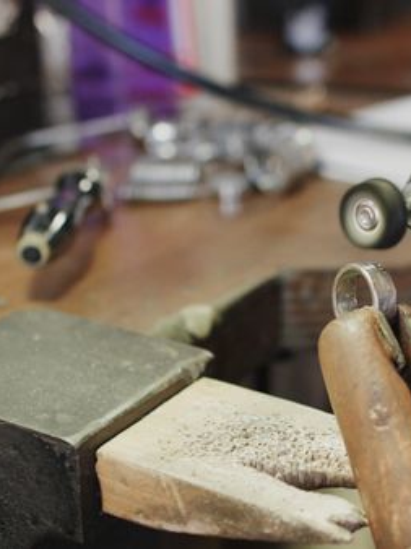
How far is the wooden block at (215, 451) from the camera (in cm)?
37.3
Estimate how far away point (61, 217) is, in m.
0.57
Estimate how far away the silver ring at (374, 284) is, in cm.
36.8
